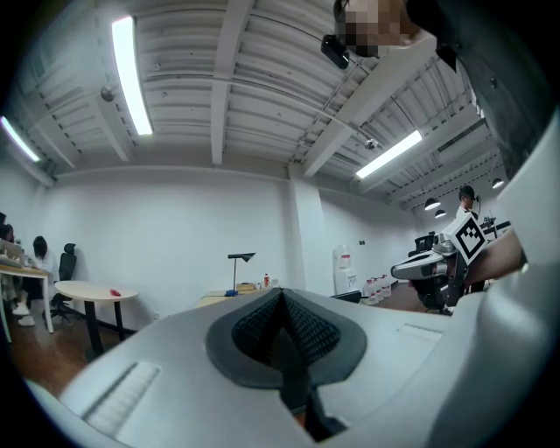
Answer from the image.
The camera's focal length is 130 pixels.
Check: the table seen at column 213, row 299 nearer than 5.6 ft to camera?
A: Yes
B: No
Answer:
A
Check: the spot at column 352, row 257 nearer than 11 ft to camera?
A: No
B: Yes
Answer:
B
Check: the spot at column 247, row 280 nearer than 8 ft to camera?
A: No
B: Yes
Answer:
B
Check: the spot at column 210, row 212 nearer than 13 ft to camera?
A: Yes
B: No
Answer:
A
